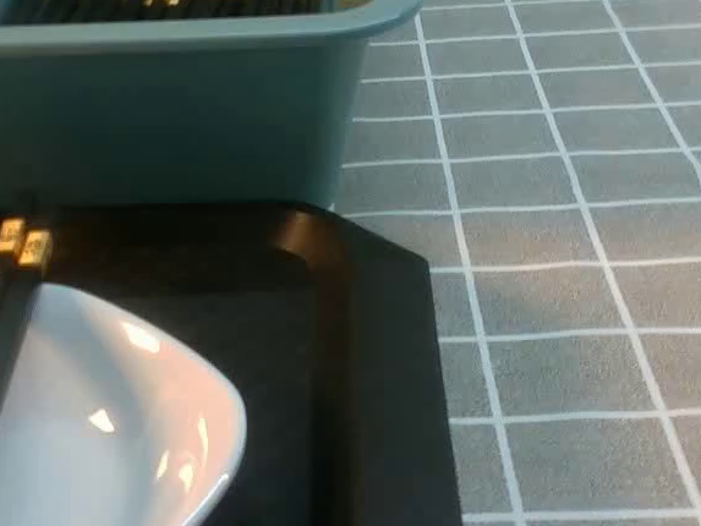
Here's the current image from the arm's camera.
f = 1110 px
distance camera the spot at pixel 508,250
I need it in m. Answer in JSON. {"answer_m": 0.434}
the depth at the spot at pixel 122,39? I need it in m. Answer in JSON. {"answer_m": 0.363}
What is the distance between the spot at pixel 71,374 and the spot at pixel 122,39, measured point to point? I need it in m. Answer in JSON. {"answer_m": 0.115}
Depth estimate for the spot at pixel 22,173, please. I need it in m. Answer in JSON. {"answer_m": 0.414}
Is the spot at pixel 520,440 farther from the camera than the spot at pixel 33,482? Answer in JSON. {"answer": true}
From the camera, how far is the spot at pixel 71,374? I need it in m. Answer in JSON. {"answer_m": 0.316}
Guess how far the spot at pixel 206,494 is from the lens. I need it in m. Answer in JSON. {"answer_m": 0.262}
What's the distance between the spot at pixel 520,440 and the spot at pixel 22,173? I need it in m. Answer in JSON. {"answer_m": 0.209}
